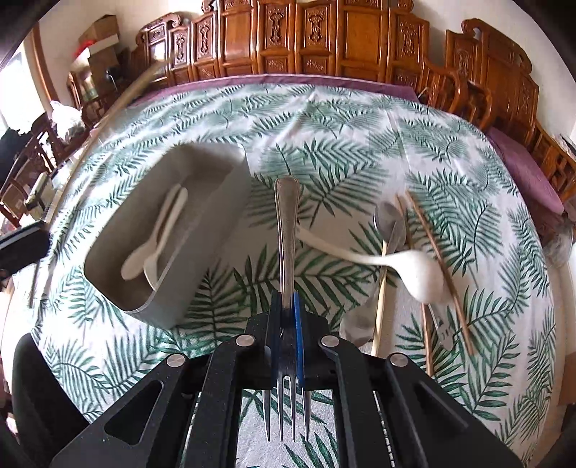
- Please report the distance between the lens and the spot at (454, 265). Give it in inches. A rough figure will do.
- 8 inches.
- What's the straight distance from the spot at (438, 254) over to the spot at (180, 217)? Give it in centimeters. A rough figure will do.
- 30 centimeters.
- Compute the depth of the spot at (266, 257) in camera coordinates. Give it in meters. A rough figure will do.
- 0.21 meters.
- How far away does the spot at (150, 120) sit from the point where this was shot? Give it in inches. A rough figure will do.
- 19 inches.
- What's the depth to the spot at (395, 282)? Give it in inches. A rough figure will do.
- 7 inches.
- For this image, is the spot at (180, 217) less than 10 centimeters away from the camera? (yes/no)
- No.
